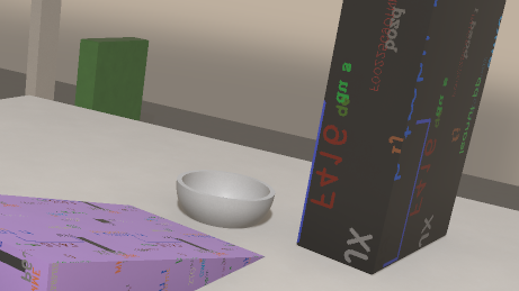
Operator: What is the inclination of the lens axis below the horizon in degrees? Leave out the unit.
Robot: 13
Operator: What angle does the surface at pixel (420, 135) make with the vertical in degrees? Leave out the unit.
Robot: 0
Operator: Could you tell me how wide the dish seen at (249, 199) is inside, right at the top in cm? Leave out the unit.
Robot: 5
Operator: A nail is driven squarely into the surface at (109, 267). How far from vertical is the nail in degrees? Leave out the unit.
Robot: 89
